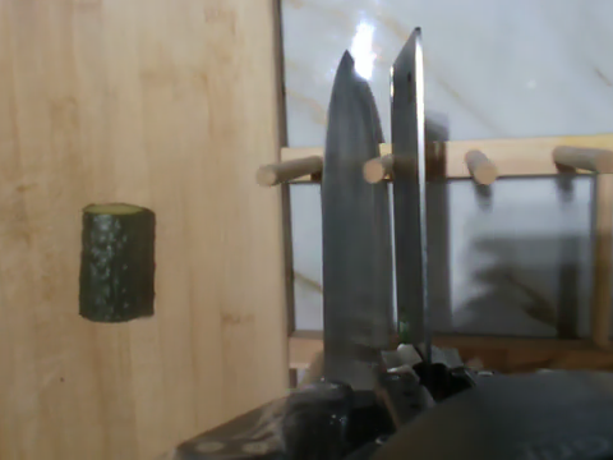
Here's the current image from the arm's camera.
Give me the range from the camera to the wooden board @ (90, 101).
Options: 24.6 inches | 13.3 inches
13.3 inches
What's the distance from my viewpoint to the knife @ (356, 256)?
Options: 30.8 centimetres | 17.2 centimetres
30.8 centimetres
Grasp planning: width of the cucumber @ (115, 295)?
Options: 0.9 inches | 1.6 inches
1.6 inches
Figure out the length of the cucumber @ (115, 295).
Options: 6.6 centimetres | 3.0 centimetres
6.6 centimetres
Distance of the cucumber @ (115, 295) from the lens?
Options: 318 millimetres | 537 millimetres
318 millimetres
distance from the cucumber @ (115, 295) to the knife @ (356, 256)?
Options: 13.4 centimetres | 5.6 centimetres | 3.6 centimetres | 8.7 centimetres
13.4 centimetres
